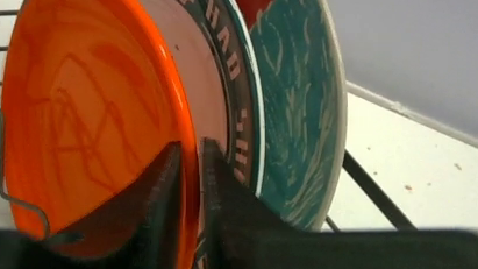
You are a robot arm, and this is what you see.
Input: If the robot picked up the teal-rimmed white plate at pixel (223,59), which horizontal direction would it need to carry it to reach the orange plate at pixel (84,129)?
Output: Left.
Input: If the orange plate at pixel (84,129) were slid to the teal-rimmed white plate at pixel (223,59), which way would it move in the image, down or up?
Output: Up.
